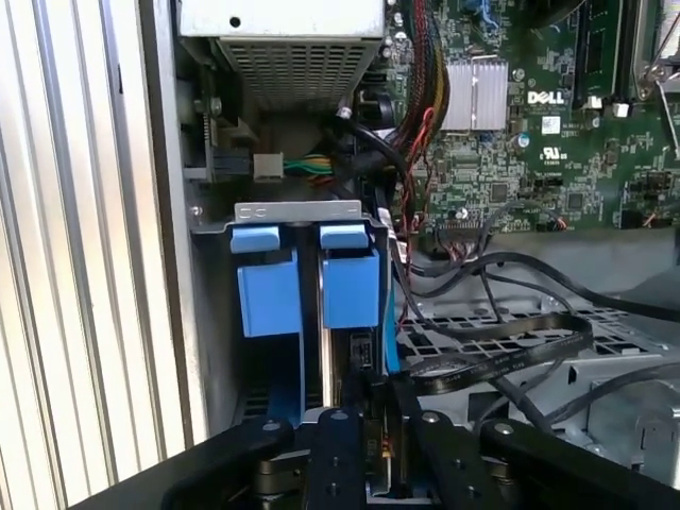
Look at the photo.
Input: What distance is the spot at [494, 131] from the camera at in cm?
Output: 28.5 centimetres
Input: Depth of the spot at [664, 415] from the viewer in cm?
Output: 18.7 centimetres
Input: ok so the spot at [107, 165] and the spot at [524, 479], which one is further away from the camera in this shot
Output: the spot at [107, 165]
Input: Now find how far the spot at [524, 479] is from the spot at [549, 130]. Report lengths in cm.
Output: 26.6 centimetres
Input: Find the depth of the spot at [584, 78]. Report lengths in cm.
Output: 27.5 centimetres
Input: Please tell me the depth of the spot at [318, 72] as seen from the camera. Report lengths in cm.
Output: 16.8 centimetres
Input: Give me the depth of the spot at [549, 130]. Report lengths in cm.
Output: 28.9 centimetres
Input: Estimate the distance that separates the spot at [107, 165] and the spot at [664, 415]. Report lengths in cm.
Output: 34.0 centimetres
